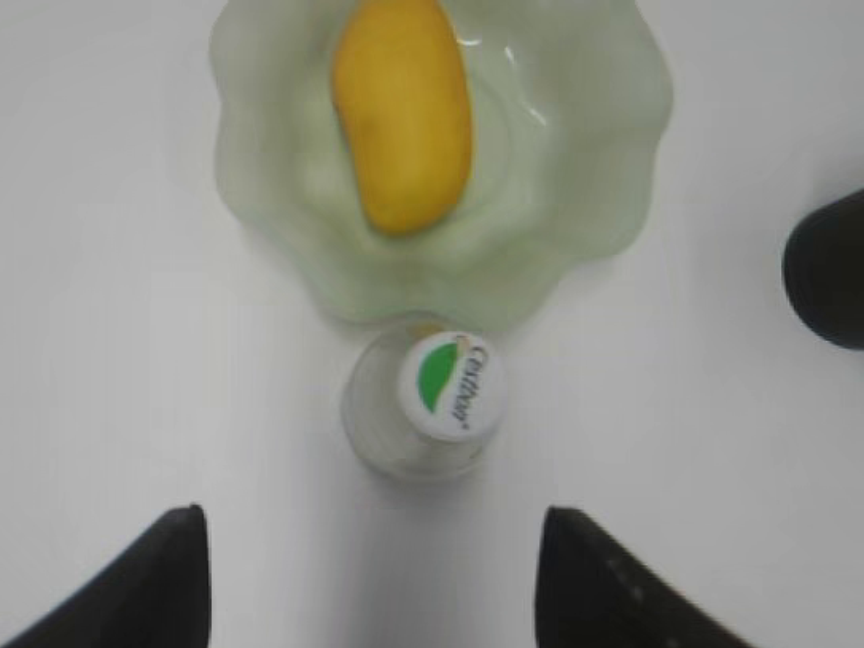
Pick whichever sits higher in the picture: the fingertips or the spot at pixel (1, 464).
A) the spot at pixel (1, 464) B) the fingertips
A)
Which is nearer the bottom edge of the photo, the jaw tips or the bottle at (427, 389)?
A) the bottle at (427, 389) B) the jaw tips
B)
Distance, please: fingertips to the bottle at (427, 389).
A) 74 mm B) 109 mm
B)
